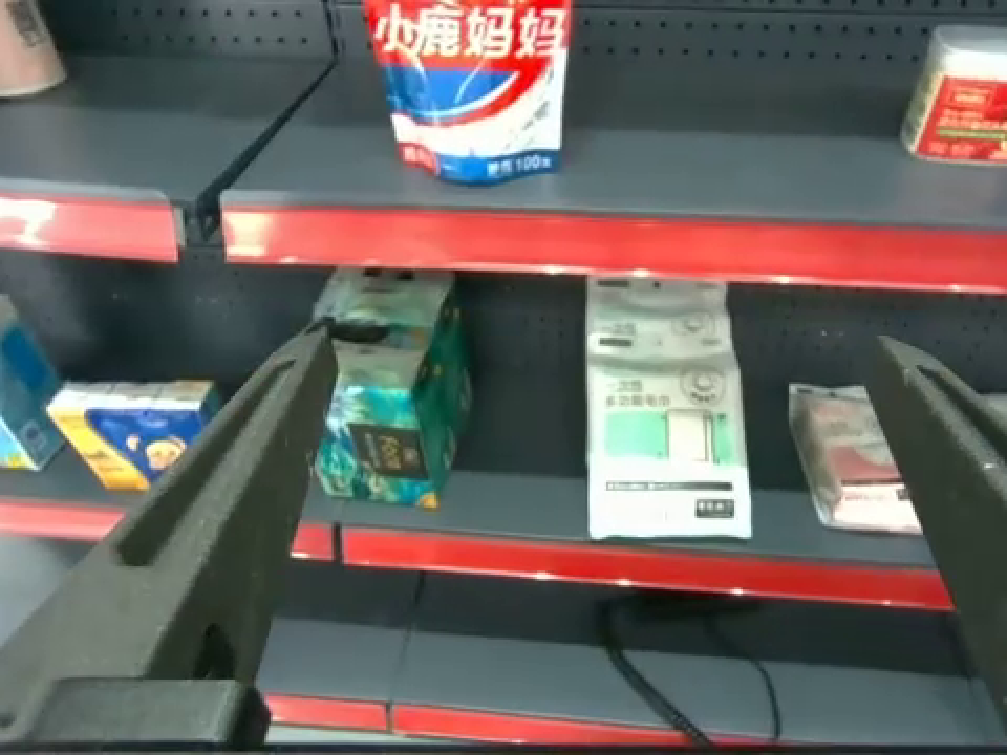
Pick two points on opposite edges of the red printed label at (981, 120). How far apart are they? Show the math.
Actual size ≈ 5.6 cm
Edges: (979, 160), (985, 80)
Size in the image = √((985 − 979)² + (160 − 80)²) = 80 px
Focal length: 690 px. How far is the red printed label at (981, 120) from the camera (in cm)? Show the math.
Distance from the camera = focal length × actual size / size in the image = 690 × 5.6 / 80 = 48.3 cm
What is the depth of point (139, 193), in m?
0.495
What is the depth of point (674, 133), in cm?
56.5
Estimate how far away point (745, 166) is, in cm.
51.2
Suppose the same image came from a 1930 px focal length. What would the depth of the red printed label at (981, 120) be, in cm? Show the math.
Distance from the camera = focal length × actual size / size in the image = 1930 × 5.6 / 80 = 135.1 cm
